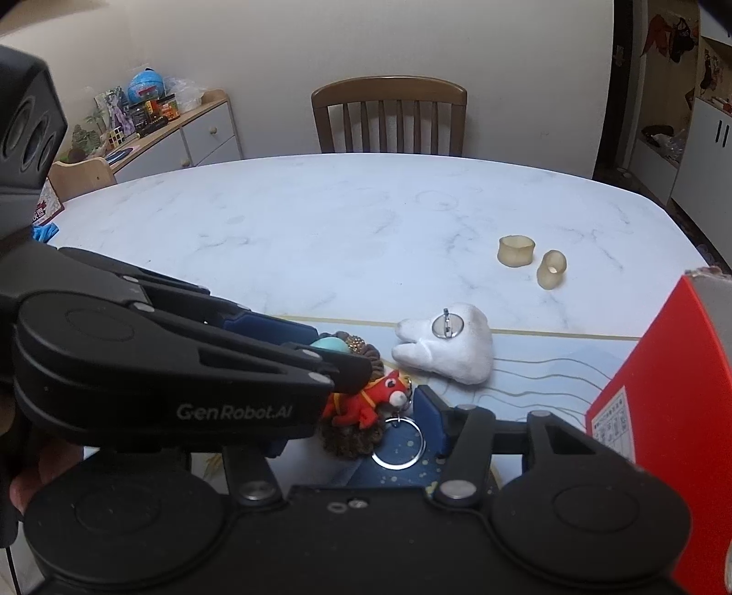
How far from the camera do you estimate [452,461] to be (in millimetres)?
67

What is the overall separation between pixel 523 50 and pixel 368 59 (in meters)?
0.485

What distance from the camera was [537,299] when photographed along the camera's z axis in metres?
0.230

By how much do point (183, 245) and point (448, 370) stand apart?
29.4 centimetres

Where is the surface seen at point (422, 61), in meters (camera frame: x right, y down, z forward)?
(0.191, -0.758, 0.815)

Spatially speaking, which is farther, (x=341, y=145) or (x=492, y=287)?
(x=341, y=145)

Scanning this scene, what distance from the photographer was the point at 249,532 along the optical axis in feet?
0.147

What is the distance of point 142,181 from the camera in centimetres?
50.2

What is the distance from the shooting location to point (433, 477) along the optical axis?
0.154 metres

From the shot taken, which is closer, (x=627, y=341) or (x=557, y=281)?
(x=627, y=341)

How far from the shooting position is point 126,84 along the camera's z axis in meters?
0.779

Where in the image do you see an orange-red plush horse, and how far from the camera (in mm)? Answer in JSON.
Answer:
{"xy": [366, 401], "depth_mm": 164}

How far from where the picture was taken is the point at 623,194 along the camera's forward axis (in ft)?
1.132

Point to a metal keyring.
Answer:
(398, 444)

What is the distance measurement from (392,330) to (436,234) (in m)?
0.117

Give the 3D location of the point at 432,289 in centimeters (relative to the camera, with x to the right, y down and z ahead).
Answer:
(5.3, -1.7, 24.7)

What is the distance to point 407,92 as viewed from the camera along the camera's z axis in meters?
0.838

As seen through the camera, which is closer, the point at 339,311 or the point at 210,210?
the point at 339,311

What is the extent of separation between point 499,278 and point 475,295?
0.030 meters
